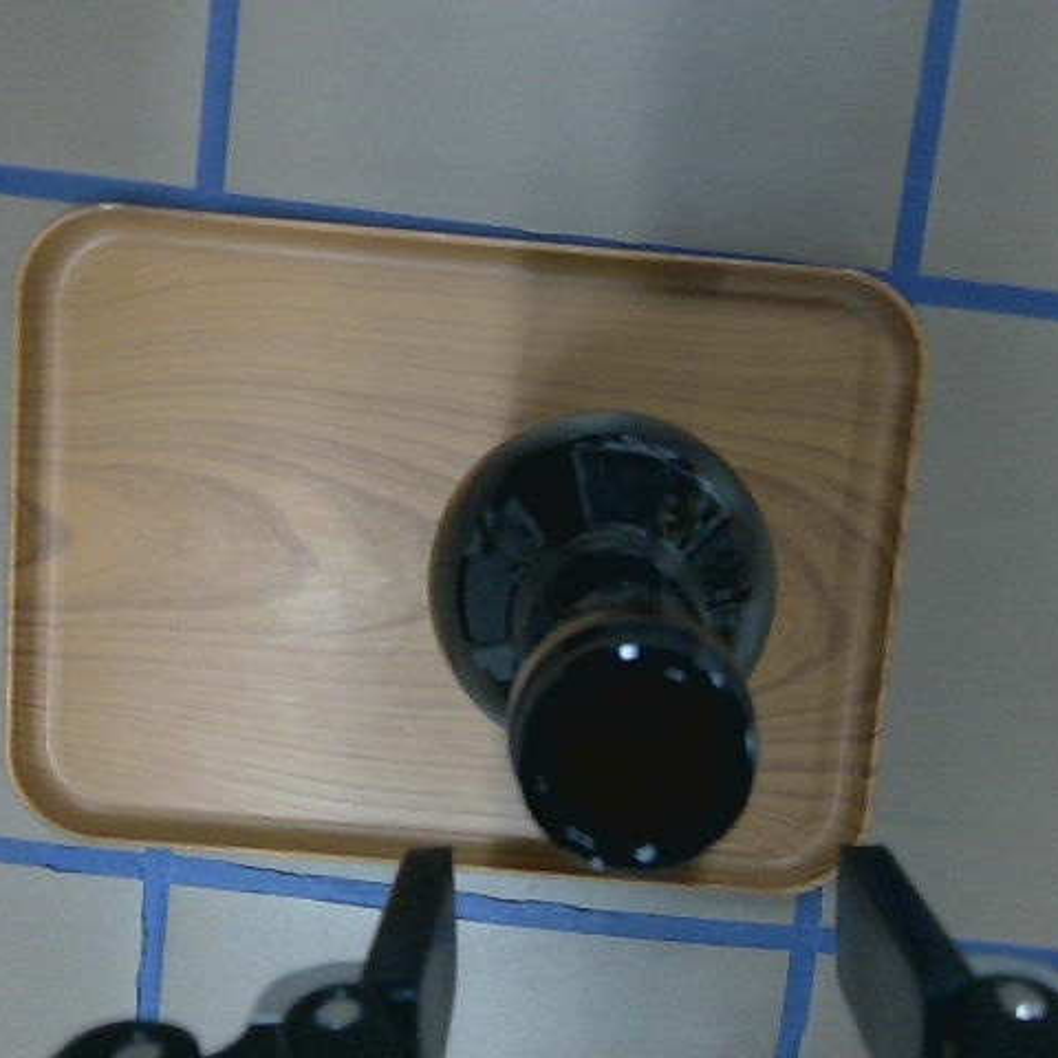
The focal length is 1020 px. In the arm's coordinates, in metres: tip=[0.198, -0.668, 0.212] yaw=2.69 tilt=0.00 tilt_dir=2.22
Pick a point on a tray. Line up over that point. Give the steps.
Tray: at (256, 402)
Where the gripper would land: (597, 630)
Error right in the picture: about -0.117 m
Error up in the picture: about 0.083 m
Picture right, in the arm's axes = (cos(yaw), sin(yaw)) = (cos(2.69), sin(2.69)) = (-0.900, 0.436)
Picture up, in the arm's axes = (-sin(yaw), cos(yaw)) = (-0.436, -0.900)
Move = error right * picture right + error up * picture up = -0.117 * (-0.900, 0.436) + 0.083 * (-0.436, -0.900) = (0.069, -0.126) m
Goal = tip + move = (0.198, -0.668) + (0.069, -0.126) = (0.267, -0.794) m
Distance to move = sqrt(0.069^2 + (-0.126)^2) = 0.144 m
Lined up before the move (within 0.02 m)? 0.144 >= 0.02, so no
